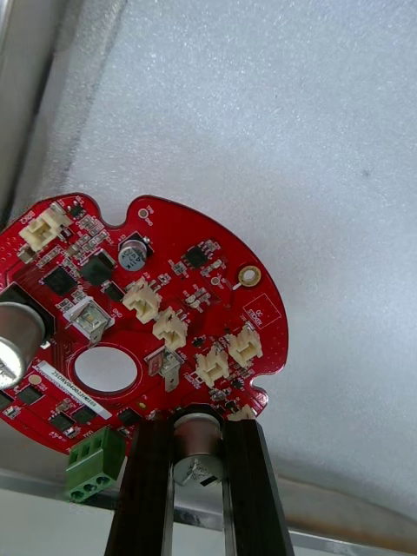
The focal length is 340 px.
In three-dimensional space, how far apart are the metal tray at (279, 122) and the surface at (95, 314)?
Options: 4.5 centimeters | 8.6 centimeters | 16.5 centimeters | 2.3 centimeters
8.6 centimeters
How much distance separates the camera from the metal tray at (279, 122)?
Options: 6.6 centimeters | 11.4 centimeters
11.4 centimeters
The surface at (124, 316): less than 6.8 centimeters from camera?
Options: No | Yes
No
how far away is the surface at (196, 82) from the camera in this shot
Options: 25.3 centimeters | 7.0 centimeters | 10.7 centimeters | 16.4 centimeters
10.7 centimeters
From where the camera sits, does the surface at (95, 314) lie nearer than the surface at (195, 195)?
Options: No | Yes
Yes
